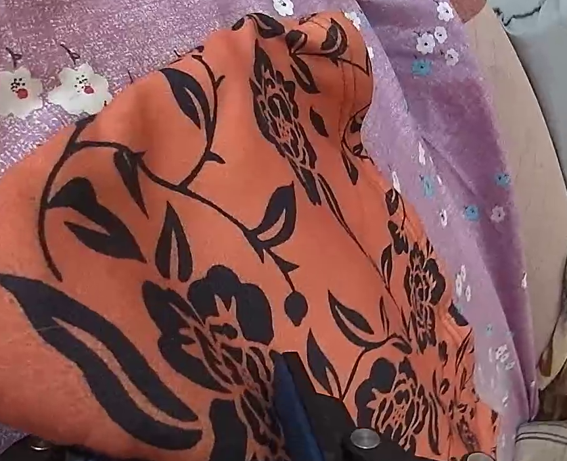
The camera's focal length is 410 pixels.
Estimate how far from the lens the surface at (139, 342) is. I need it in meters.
0.076 meters

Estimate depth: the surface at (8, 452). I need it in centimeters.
5.7 centimeters

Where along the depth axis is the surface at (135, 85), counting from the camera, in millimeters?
109 millimeters

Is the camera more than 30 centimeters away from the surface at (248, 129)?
No

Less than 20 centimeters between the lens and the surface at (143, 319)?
Yes

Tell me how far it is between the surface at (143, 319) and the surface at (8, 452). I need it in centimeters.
4.1 centimeters

